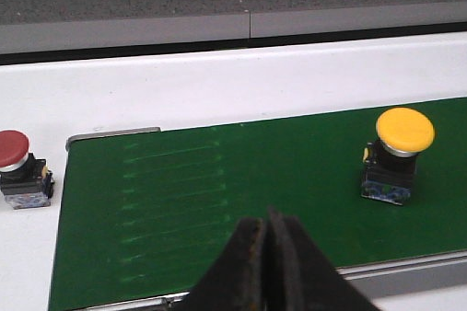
If the left and right halves of the photo were swapped, would the yellow button seen at (405, 129) end up in the left half?
[A] no
[B] yes
B
To list the red button seen at (4, 149) after the yellow button seen at (405, 129) when naming things across the image from one edge to the other, which edge, right or left, do you begin at?
[A] right
[B] left
A
